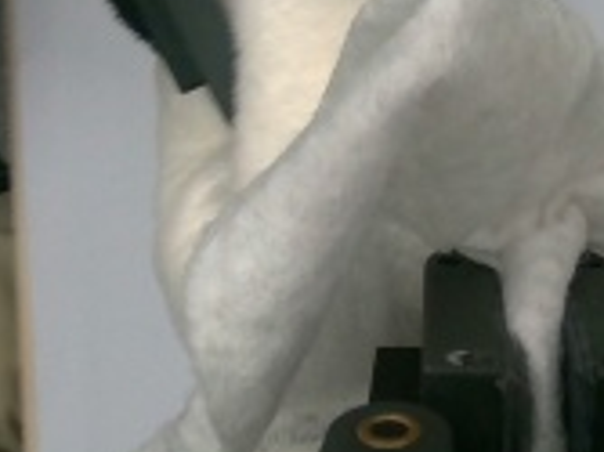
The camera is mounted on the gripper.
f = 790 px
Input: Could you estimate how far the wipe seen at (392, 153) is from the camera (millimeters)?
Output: Depth: 84 mm.
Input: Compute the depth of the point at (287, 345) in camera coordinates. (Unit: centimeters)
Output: Roughly 8.9 cm.
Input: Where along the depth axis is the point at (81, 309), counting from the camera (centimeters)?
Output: Depth: 29.3 cm.
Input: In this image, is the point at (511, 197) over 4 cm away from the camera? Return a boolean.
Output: True
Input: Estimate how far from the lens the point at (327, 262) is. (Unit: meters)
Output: I'd say 0.086 m.
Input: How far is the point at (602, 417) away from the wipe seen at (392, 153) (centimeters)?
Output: Approximately 3.5 cm.
